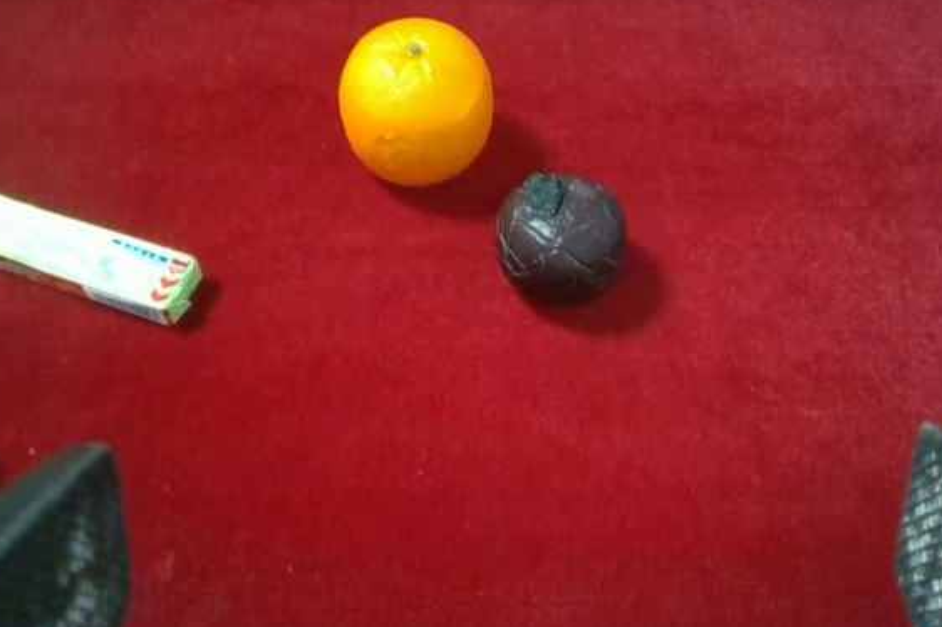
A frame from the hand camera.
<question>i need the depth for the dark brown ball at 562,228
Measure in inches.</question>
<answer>17.0</answer>
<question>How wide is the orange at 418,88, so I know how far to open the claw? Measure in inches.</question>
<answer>2.8</answer>
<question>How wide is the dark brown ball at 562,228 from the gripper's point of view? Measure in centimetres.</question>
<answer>5.5</answer>
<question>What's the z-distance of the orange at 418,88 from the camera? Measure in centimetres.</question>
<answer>45.5</answer>
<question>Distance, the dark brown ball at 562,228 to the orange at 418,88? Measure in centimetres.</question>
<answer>9.2</answer>
